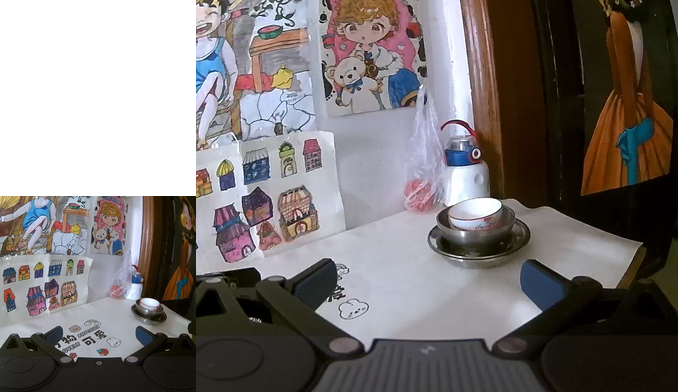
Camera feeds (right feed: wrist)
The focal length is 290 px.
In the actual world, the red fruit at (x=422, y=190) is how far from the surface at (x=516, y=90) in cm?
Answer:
33.9
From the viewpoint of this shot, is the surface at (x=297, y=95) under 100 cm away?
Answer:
yes
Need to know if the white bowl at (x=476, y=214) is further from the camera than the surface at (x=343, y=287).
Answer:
yes
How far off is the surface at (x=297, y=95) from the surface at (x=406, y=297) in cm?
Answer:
41.2
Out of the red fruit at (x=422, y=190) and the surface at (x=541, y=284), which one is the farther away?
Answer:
red fruit at (x=422, y=190)
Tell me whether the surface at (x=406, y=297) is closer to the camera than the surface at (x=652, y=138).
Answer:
yes
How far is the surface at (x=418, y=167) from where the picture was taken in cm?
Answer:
59.2
